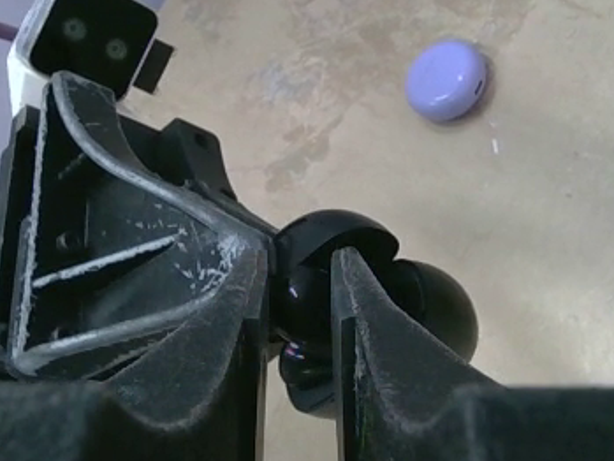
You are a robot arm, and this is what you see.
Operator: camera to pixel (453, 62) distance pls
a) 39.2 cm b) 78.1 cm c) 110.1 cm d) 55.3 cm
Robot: a
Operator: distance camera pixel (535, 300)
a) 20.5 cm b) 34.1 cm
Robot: b
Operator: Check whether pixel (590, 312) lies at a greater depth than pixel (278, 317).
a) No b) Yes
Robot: b
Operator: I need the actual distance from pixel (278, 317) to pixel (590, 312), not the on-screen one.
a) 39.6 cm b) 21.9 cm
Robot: b
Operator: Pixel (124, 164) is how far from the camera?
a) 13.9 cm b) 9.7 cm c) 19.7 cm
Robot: c
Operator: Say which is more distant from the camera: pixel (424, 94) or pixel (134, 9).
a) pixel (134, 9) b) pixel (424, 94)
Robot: b
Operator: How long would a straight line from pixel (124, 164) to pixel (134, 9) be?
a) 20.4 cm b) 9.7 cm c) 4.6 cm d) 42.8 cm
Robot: b
